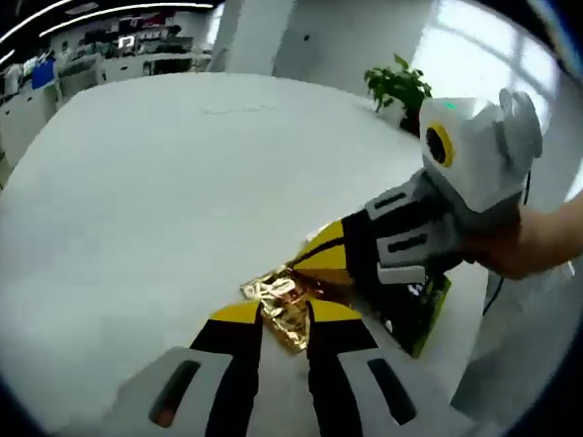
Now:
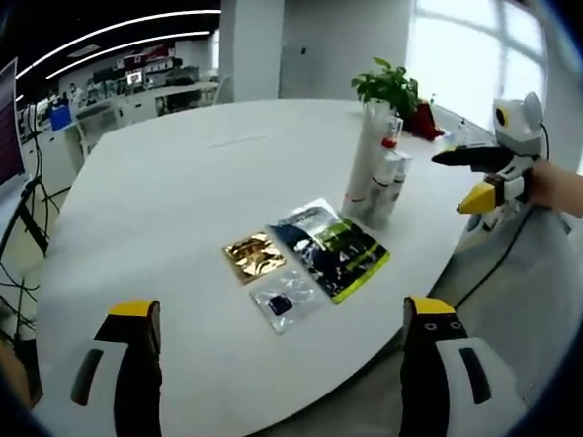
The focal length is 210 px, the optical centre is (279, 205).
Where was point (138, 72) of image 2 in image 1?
[131, 36]
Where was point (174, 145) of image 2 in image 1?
[155, 107]
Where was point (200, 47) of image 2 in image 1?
[198, 20]
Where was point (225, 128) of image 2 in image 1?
[222, 95]
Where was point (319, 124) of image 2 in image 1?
[330, 109]
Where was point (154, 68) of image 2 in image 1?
[148, 35]
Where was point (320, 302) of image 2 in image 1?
hidden
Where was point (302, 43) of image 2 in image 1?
[308, 30]
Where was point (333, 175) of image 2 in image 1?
[365, 174]
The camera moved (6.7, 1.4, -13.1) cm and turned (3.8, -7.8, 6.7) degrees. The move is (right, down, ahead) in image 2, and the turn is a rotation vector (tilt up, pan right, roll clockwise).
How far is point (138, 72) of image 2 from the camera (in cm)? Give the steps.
In image 1: (131, 36)
Lens distortion: too large to triangulate
Depth by eye ≈ 306.8 cm
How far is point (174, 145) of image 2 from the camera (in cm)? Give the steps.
In image 1: (155, 107)
Lens distortion: too large to triangulate
Depth by eye ≈ 55.5 cm
